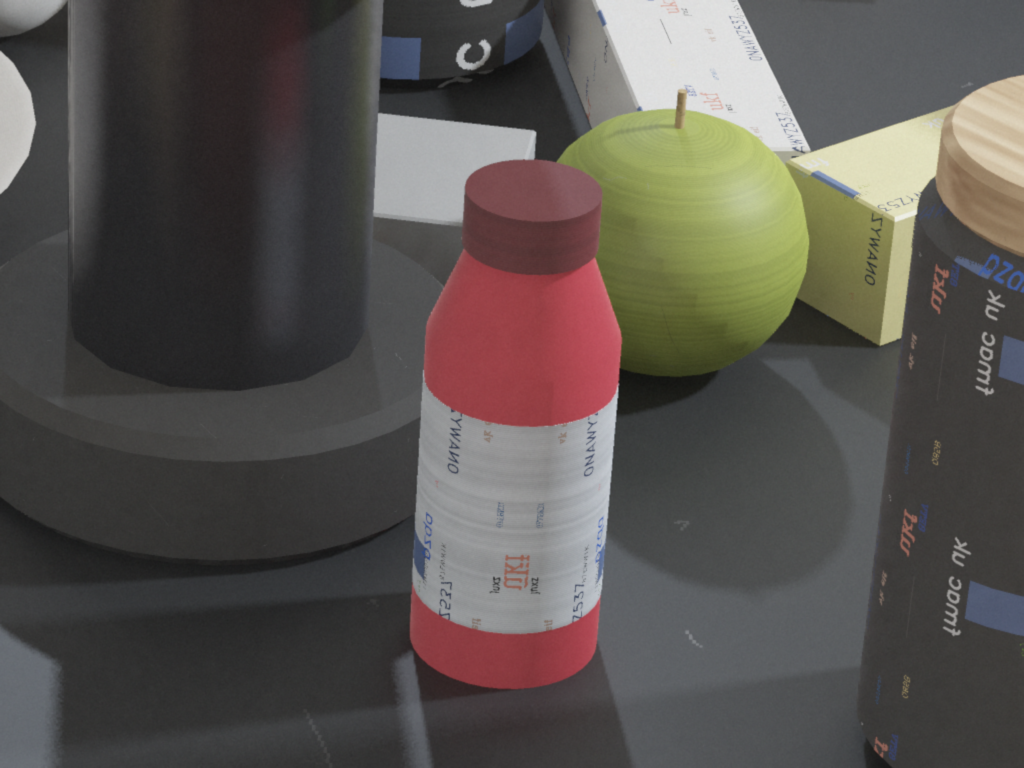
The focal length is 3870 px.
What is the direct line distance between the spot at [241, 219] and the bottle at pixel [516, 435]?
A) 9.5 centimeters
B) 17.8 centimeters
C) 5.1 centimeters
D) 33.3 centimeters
A
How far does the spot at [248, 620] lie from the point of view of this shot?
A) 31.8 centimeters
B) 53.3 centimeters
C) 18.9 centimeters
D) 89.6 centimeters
D
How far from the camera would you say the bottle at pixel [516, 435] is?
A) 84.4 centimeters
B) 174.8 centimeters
A
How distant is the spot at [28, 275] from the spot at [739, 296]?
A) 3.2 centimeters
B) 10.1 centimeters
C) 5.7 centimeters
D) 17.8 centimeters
D
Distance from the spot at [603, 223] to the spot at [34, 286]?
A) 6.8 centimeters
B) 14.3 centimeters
B
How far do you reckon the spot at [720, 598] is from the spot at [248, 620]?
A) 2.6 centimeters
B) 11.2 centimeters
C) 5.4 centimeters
B
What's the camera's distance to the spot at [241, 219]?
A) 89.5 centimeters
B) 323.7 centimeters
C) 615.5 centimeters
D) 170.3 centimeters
A
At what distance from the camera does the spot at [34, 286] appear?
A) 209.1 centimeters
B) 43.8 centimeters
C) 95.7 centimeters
C
